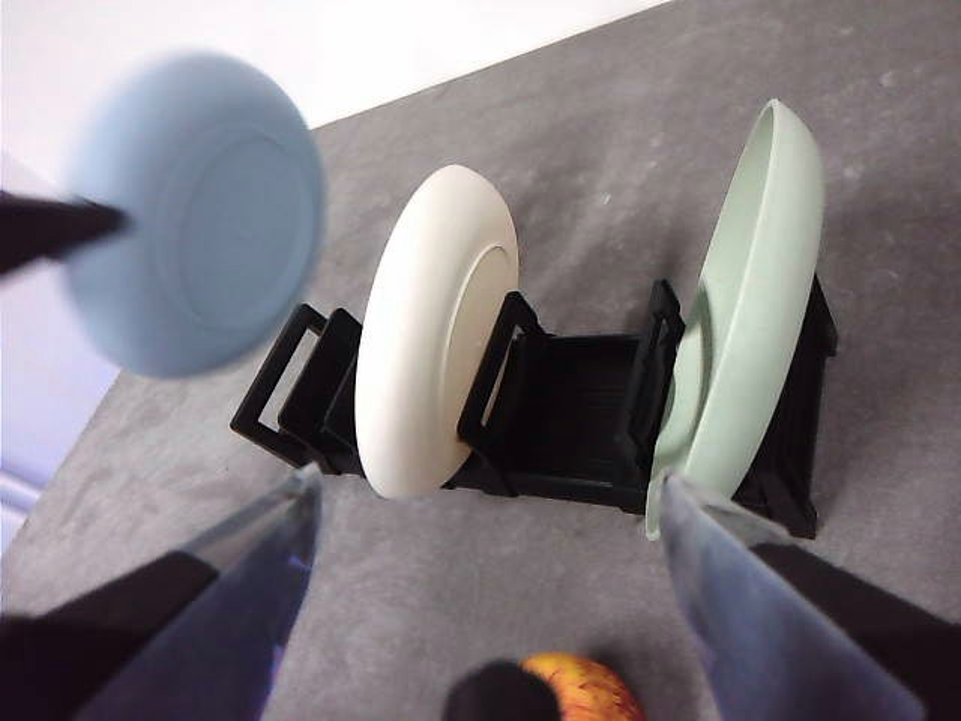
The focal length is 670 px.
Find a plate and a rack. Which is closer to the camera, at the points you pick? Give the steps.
Plate: at (195, 233), depth ~ 31.3 cm
Rack: at (556, 421), depth ~ 45.1 cm
Comparison: 31.3 < 45.1
Answer: plate
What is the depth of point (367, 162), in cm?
83.4
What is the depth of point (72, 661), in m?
0.063
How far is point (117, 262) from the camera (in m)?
0.282
